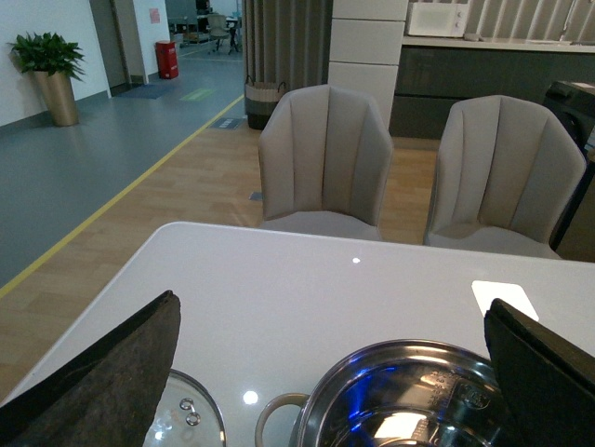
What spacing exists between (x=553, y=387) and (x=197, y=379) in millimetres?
489

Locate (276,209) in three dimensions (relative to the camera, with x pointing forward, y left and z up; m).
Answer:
(1.457, 0.079, 0.075)

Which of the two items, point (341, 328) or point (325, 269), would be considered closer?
point (341, 328)

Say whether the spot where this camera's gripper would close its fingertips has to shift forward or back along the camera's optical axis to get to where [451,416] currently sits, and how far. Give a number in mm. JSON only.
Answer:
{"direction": "forward", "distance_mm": 274}

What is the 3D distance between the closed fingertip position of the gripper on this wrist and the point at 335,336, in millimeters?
492

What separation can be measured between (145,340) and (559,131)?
57.53 inches

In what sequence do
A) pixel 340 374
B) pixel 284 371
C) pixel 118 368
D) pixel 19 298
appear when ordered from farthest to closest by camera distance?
pixel 19 298 → pixel 284 371 → pixel 340 374 → pixel 118 368

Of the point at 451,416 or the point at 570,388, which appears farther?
the point at 451,416

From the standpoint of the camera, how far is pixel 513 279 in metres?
0.694

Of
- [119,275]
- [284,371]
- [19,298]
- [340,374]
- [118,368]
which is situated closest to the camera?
[118,368]

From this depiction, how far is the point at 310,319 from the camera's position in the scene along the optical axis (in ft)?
1.967

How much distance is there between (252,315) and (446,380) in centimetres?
32.5

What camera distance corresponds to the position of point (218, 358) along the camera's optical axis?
0.527 meters

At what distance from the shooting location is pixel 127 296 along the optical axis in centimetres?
63.3

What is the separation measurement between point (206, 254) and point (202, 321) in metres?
0.185

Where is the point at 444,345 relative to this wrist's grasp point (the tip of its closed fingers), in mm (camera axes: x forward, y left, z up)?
(269, -140, -95)

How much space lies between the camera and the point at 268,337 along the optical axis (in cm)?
56.7

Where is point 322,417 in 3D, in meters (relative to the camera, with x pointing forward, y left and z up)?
(0.315, -0.022, -0.160)

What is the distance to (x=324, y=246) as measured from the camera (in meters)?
0.777

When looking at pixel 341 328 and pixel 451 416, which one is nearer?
pixel 451 416

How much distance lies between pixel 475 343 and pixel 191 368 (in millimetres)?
423

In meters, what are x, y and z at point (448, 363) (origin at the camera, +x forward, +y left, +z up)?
(0.363, -0.150, -0.132)

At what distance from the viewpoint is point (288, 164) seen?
1410 millimetres

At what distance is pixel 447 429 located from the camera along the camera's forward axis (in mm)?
378

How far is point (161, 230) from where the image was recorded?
815mm

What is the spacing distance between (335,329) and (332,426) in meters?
0.251

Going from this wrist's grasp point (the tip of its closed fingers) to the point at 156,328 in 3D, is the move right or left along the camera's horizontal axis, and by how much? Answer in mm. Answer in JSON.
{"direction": "left", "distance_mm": 41}
